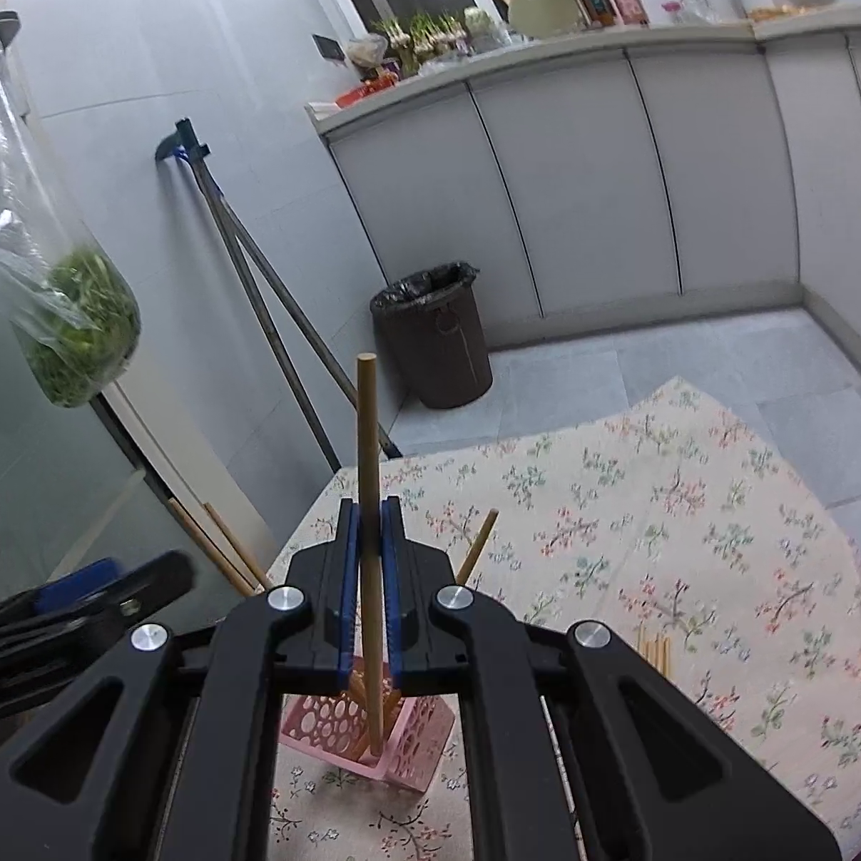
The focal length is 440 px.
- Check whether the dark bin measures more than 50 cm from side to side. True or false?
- false
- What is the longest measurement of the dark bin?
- 37 cm, roughly.
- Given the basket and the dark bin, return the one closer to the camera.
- The basket is in front.
